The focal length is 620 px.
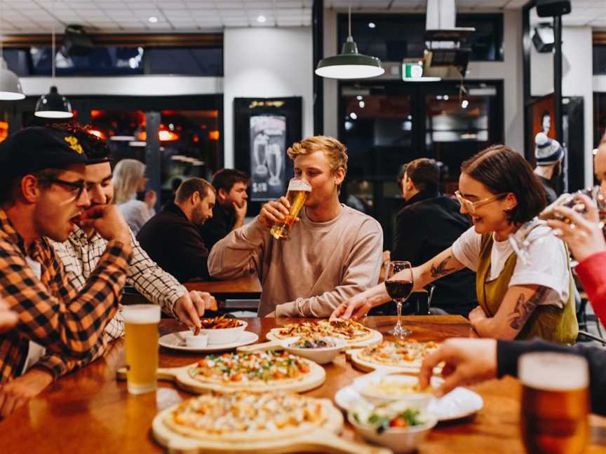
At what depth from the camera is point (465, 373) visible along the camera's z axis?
1222mm

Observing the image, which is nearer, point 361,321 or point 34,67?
point 361,321

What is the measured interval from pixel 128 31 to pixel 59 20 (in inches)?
35.6

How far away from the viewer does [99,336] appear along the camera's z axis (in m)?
1.92

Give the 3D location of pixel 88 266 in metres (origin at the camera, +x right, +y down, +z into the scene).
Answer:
(-0.84, 0.15, 2.40)

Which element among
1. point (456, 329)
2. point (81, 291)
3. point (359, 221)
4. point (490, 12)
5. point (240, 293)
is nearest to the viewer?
point (81, 291)

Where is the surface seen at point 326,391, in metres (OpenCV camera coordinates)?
(0.06, 0.41, 1.52)

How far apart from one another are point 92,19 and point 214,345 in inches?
282

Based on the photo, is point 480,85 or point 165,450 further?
point 480,85

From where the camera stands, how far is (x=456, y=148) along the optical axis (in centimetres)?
803

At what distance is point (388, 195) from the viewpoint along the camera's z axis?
8078 millimetres

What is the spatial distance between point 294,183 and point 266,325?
607 millimetres

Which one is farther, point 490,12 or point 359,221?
point 490,12

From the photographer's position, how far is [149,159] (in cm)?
872

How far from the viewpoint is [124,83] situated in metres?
8.59

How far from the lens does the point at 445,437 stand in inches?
47.4

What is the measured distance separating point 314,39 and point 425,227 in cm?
345

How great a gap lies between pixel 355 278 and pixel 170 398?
1.42 m

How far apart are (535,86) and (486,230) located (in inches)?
238

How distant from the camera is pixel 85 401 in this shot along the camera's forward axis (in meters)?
1.47

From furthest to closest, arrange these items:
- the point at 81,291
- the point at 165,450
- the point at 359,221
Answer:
1. the point at 359,221
2. the point at 81,291
3. the point at 165,450

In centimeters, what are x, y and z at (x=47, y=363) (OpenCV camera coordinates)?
(-69, 37, 166)

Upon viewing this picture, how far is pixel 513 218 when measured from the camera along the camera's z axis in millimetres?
2287
